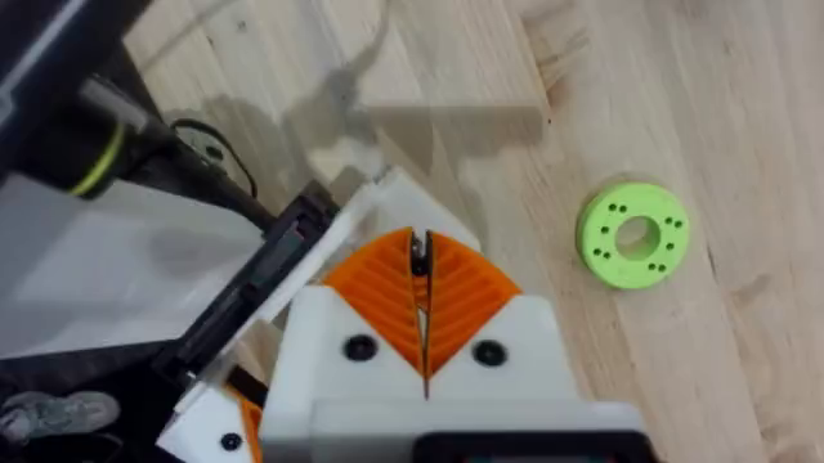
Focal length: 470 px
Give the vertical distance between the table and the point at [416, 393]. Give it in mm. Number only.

303

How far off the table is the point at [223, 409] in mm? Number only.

181

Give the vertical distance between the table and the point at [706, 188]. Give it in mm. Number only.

0

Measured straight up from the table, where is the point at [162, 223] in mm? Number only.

241

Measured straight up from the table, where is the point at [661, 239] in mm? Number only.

21

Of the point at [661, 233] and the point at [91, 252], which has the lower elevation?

point at [661, 233]

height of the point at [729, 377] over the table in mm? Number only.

0

